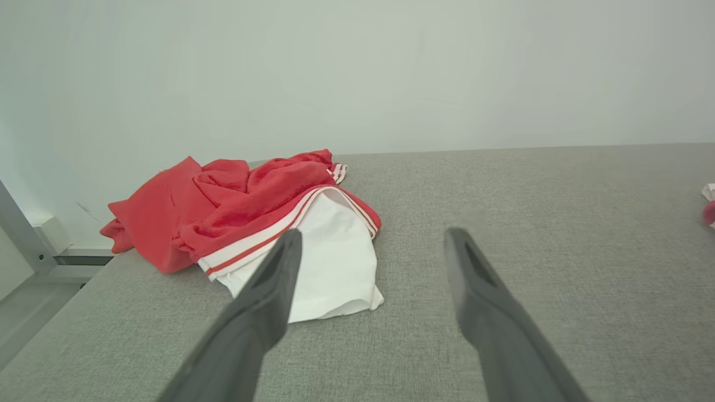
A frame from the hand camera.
greater camera distance (point (573, 270), point (448, 84)) ... point (448, 84)
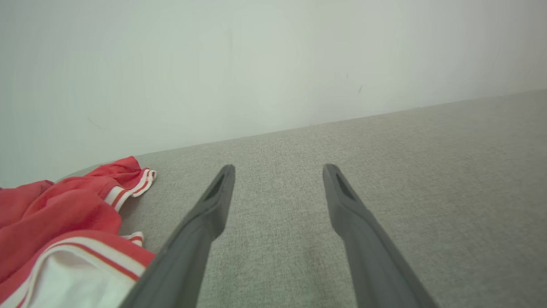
greater camera distance (point (390, 180), the pale wall seen at (257, 60)) ... the pale wall seen at (257, 60)
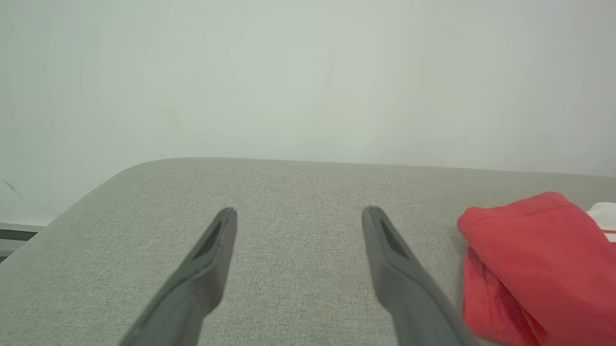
greater camera distance (point (424, 196), point (51, 303)) ... point (424, 196)
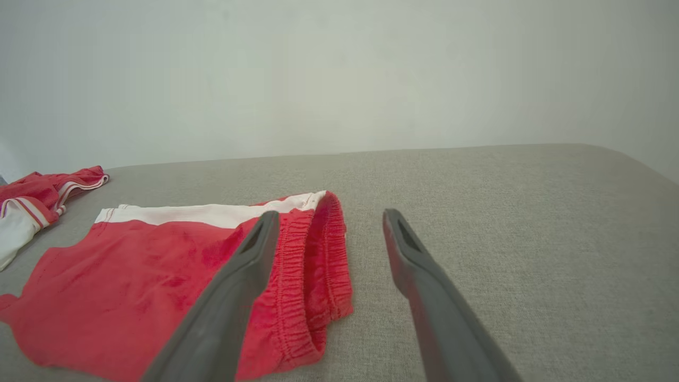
greater camera distance (the puckered elastic waistband seen at (312, 265), point (380, 136)) ... point (380, 136)
